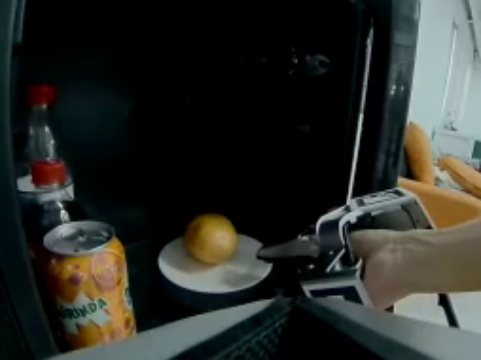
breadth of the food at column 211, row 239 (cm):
7.0
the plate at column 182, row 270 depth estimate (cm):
35.0
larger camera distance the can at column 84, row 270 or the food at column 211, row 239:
food
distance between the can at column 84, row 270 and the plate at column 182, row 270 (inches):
7.7
